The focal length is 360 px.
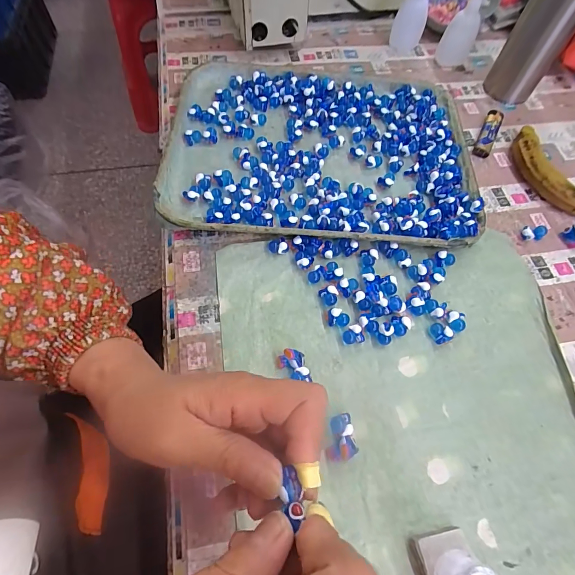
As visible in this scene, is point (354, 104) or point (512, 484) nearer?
point (512, 484)

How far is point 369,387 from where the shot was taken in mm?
301

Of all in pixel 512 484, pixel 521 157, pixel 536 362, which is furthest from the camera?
pixel 521 157

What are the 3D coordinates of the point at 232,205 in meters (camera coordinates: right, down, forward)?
(-0.056, -0.084, 0.364)

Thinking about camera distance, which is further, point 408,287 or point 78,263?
point 408,287

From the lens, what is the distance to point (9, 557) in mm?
178

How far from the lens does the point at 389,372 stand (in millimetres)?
308

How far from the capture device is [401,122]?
17.07 inches

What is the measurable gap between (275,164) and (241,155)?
39mm

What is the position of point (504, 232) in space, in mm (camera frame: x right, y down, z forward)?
(232, -59, 381)

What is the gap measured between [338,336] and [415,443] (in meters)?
0.104

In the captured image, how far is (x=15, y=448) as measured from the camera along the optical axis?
0.662ft

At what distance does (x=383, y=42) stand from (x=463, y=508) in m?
0.582

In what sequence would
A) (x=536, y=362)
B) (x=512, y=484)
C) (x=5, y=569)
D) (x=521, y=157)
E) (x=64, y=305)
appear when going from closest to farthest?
1. (x=5, y=569)
2. (x=64, y=305)
3. (x=512, y=484)
4. (x=536, y=362)
5. (x=521, y=157)

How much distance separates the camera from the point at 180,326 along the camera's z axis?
31.8 centimetres

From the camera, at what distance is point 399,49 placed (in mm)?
518

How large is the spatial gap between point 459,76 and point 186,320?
0.497m

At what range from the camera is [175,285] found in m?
0.337

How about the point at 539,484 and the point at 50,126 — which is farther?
the point at 50,126

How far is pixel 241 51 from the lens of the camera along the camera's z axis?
0.491 m

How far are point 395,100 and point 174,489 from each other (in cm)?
48.0

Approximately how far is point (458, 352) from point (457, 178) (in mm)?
191

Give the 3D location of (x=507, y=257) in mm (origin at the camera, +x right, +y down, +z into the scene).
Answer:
(226, -31, 365)
